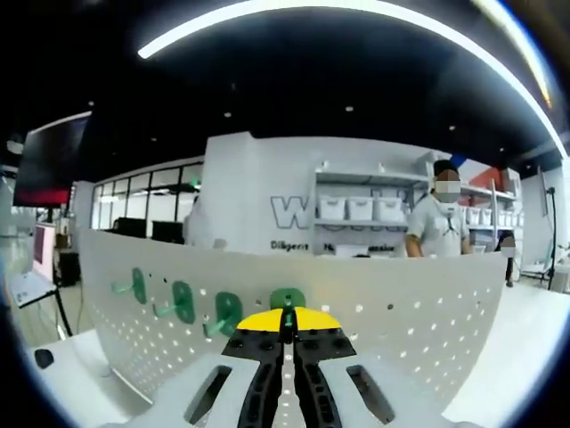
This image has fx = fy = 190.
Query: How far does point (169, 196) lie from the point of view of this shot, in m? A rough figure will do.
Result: about 3.53 metres
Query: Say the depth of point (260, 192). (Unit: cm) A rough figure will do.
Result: about 272 centimetres
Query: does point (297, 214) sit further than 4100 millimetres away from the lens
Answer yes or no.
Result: no
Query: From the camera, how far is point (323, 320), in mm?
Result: about 89 millimetres
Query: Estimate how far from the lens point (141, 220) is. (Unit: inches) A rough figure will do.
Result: about 92 inches
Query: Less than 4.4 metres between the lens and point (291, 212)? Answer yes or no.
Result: yes
